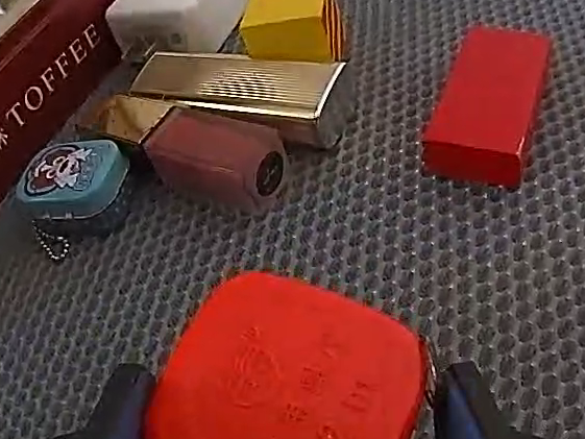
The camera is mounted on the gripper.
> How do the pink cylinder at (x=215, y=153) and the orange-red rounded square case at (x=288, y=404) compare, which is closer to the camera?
The orange-red rounded square case
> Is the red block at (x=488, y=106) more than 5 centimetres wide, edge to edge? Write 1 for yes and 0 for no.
0
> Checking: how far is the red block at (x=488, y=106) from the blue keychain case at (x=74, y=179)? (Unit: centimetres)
14 centimetres
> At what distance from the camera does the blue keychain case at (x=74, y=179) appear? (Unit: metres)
0.21 metres
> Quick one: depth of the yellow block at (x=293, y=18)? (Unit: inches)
9 inches
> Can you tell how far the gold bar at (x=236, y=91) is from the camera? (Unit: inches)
9 inches
